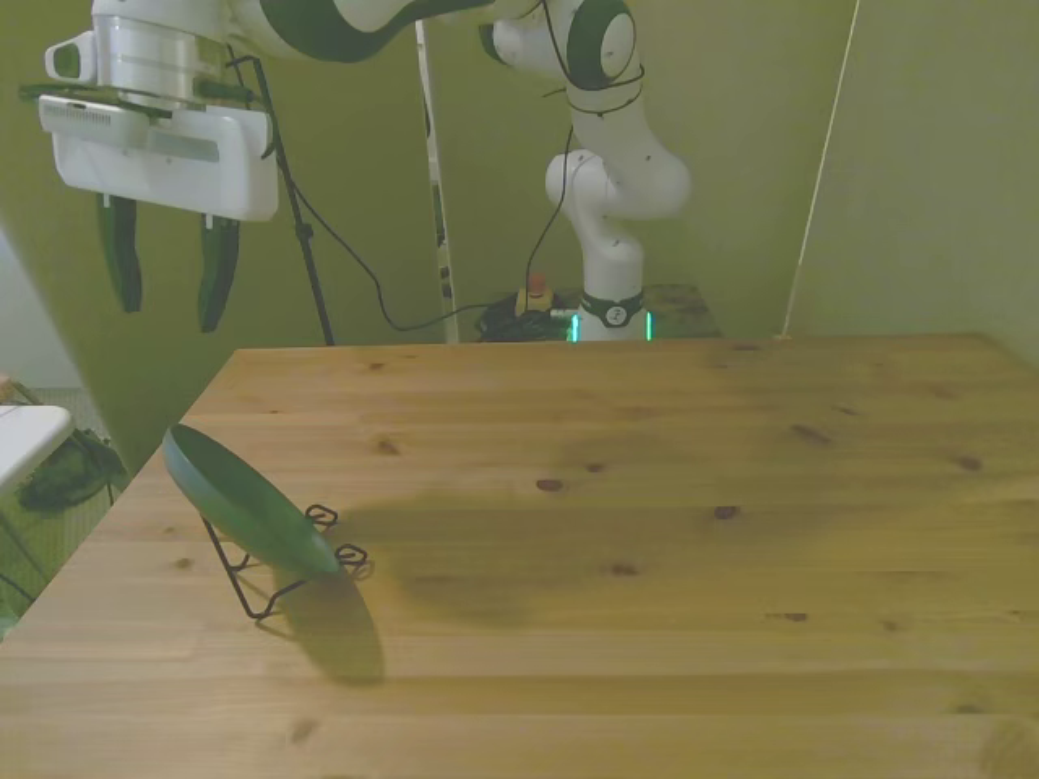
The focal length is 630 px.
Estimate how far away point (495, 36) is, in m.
0.814
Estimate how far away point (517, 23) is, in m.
0.778
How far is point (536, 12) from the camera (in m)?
0.747
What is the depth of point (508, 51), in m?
0.819
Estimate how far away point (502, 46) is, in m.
0.820
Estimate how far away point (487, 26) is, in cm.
81.0
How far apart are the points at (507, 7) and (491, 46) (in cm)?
14.2
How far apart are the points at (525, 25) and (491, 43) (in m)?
0.072
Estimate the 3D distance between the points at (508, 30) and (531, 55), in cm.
4.1
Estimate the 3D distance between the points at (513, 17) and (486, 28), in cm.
5.6
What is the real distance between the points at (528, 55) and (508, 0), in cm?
11.2
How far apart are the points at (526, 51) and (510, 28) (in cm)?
3.3
